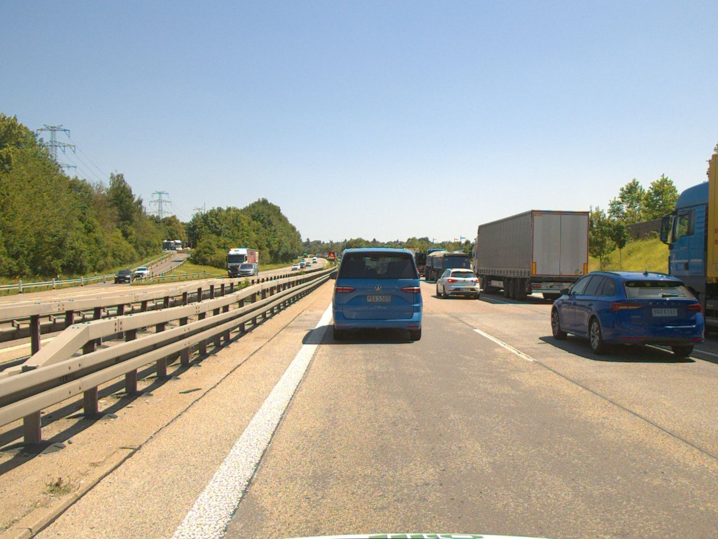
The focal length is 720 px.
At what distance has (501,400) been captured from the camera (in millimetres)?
8220

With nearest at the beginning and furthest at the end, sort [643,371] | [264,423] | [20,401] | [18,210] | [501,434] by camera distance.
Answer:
1. [20,401]
2. [501,434]
3. [264,423]
4. [643,371]
5. [18,210]

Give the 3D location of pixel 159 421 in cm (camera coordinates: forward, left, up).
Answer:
(732, 198, -145)

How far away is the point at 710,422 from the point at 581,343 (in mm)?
7441

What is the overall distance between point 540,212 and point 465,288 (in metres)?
5.02

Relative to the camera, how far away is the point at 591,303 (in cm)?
1340

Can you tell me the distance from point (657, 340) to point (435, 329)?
6843 millimetres

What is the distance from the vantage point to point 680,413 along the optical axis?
7532 millimetres

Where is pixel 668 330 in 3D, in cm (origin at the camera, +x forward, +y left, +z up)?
(1163, -504, -95)

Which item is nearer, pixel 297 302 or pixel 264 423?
pixel 264 423

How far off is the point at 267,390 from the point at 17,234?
71.7 meters

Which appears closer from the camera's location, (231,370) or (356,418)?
(356,418)

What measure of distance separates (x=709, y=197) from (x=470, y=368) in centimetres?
875

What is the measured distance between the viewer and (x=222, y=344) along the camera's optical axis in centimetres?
1449

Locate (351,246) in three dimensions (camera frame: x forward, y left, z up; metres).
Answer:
(15.14, 0.16, 0.45)

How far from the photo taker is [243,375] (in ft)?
34.1

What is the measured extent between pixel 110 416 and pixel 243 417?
4.56ft

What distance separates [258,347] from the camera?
46.4ft

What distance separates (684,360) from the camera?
11829 millimetres

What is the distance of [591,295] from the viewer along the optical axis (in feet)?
45.0

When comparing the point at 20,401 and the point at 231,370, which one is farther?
the point at 231,370

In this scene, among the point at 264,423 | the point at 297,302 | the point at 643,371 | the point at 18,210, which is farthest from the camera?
the point at 18,210

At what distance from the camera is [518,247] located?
34.2m
